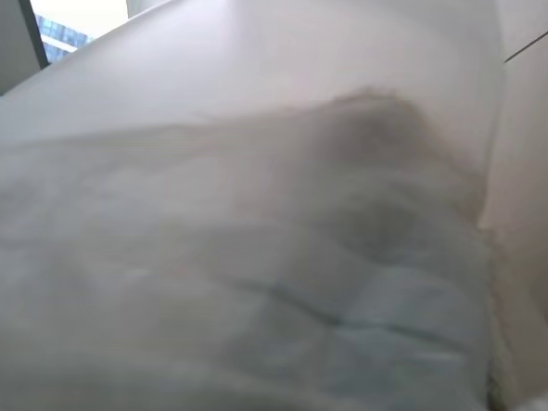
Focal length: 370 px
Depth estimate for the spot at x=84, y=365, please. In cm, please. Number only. 10.9
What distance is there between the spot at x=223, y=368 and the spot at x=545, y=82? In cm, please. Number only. 15.6
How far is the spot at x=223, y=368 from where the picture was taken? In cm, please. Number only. 11.5
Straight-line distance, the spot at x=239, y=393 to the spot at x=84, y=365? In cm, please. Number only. 4.8
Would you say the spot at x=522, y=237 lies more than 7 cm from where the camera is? Yes.
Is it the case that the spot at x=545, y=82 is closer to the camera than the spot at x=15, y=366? No.
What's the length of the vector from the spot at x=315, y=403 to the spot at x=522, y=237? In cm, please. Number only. 9.3
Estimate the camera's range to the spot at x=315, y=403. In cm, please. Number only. 11.7
